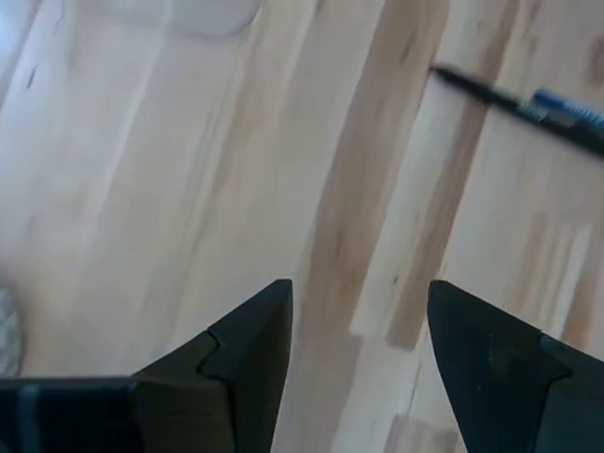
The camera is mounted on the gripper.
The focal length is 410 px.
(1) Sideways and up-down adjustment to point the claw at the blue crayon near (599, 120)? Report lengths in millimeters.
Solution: 165 to the right, 33 up
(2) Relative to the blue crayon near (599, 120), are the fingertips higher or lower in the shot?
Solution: lower
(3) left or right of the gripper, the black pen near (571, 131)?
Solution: right
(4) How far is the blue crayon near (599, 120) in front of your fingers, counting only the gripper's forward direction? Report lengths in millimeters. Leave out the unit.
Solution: 176
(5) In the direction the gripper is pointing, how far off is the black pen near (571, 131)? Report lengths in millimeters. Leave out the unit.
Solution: 173
